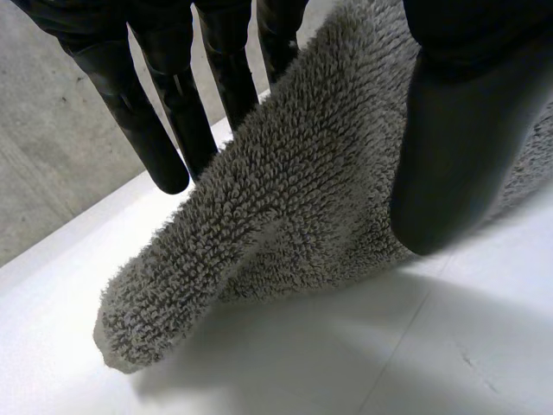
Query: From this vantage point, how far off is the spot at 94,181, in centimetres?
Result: 53.8
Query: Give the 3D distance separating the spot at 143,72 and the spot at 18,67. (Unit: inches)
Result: 6.7
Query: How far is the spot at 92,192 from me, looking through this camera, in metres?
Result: 0.537
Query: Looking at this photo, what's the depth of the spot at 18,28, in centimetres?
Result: 46.4
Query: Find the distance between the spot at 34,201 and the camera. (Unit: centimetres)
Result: 49.0
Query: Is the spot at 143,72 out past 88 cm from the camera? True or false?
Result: false
